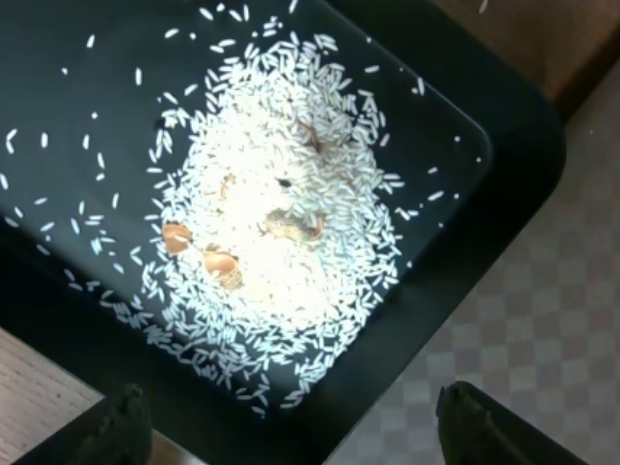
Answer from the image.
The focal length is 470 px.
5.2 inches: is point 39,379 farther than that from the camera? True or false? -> True
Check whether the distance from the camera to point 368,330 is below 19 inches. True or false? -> True
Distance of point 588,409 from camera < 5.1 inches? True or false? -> False
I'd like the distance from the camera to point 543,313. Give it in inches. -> 8.6
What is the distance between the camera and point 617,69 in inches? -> 8.0
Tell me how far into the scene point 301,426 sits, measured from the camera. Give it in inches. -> 8.5
